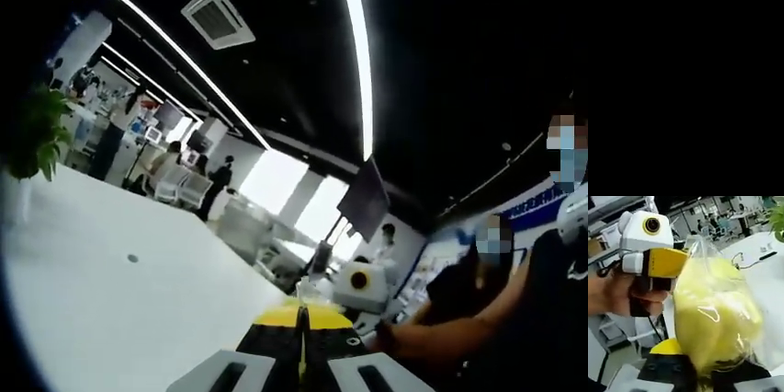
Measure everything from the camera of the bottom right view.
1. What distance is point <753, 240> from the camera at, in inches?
About 57.1 inches
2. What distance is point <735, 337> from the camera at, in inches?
About 3.2 inches
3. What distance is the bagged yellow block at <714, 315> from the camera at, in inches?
About 3.2 inches
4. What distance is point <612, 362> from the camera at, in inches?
About 87.6 inches
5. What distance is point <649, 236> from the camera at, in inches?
About 9.1 inches
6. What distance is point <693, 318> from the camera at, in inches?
About 3.3 inches
